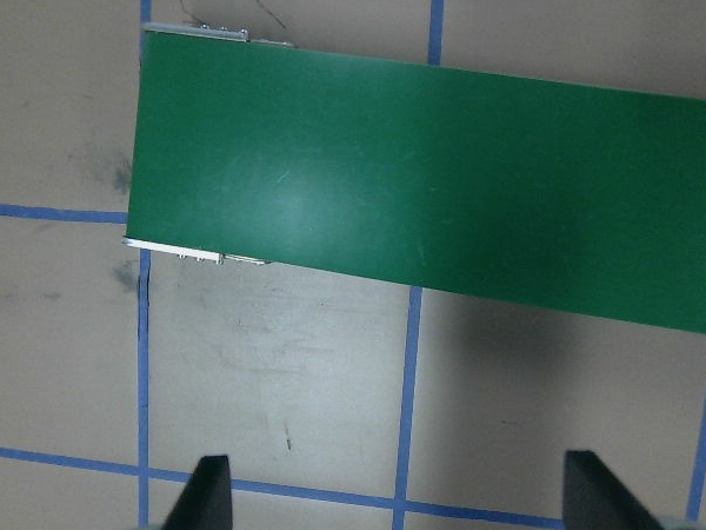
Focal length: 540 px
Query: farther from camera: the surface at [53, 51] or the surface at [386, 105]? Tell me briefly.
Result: The surface at [53, 51].
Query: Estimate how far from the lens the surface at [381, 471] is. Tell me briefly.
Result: Around 0.482 metres.
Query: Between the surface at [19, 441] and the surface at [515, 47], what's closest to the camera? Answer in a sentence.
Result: The surface at [515, 47] is closer.
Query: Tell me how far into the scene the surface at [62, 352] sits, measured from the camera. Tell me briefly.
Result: Roughly 0.510 metres from the viewpoint.
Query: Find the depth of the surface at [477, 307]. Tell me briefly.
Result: Looks like 0.454 metres.
